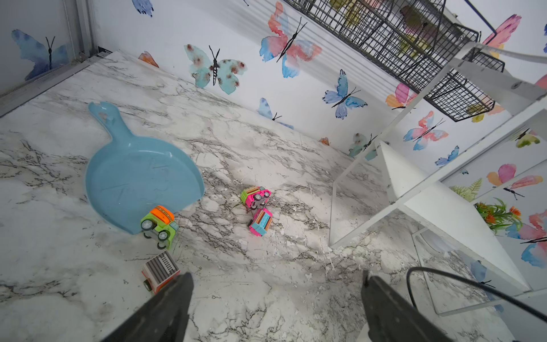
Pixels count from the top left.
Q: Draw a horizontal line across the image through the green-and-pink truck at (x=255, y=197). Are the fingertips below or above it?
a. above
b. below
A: b
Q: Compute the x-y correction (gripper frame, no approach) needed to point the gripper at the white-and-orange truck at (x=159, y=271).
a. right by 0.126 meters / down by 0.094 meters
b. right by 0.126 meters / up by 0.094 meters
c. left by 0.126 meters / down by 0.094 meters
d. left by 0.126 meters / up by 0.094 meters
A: c
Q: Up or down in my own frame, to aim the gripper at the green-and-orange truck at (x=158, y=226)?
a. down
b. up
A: a
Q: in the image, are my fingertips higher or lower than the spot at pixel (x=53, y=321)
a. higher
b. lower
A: a
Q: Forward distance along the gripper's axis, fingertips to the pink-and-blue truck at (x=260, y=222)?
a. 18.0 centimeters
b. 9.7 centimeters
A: a
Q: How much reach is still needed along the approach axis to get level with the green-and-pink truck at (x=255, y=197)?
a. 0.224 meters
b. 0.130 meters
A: a
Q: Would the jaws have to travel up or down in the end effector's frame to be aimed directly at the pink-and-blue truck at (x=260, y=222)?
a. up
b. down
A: b
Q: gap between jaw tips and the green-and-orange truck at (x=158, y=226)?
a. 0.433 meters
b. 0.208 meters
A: b
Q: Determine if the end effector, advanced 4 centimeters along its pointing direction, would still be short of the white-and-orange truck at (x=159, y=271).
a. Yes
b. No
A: a
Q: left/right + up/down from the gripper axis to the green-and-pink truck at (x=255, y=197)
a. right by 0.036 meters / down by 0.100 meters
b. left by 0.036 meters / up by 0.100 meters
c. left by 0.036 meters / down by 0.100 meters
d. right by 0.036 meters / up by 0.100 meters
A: c
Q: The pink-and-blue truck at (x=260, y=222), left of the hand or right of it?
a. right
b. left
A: b
